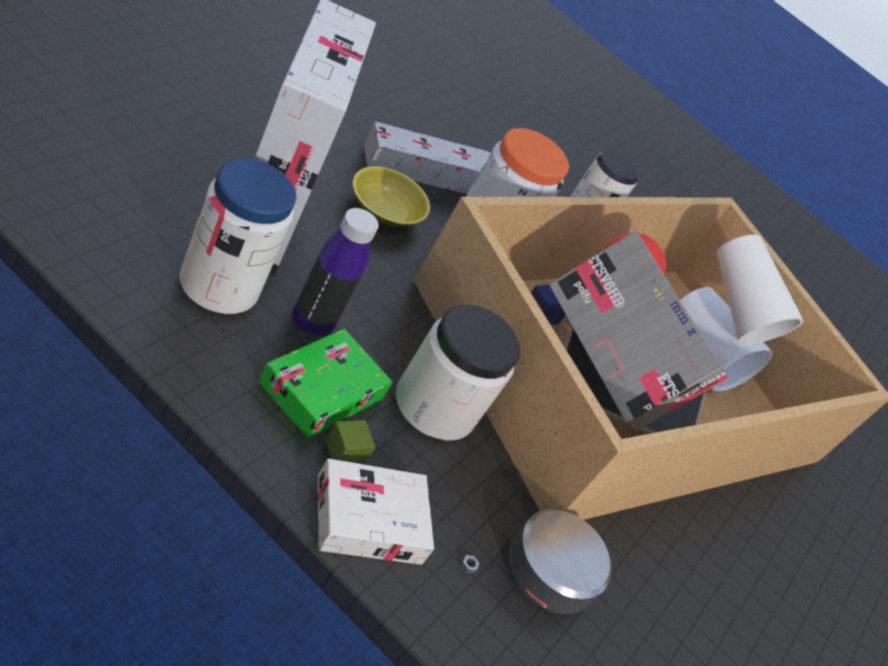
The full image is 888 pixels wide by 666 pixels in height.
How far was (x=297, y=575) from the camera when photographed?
1813mm

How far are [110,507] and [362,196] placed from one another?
923mm

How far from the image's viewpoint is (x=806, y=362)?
1130 mm

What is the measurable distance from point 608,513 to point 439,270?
0.289m

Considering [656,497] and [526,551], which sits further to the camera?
[656,497]

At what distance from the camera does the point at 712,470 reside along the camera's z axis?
3.242 ft

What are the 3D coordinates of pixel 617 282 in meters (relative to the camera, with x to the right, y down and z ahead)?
(0.166, -0.048, 0.968)

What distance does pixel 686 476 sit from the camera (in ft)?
3.171

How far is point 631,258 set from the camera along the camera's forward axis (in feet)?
3.178

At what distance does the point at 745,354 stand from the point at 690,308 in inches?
3.36

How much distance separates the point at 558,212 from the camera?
3.452ft

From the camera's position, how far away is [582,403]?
862 millimetres

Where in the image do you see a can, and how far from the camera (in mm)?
[559, 561], 842 mm

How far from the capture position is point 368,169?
1114mm

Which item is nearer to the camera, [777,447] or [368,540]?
[368,540]

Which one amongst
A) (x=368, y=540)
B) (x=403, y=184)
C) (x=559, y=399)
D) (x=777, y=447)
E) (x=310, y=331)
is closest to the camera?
(x=368, y=540)

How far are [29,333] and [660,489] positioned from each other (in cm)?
138.0

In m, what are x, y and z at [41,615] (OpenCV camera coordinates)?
(-0.626, 0.439, 1.581)
